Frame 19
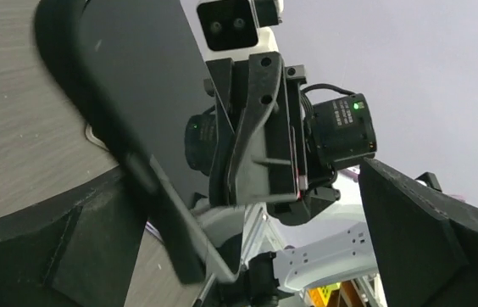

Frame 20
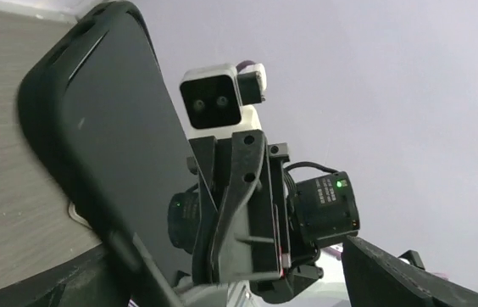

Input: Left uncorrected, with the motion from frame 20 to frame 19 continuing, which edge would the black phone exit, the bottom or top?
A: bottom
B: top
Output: B
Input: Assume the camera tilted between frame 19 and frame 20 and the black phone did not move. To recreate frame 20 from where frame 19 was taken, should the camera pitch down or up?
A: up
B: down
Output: A
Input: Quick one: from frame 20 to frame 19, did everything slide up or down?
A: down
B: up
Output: B
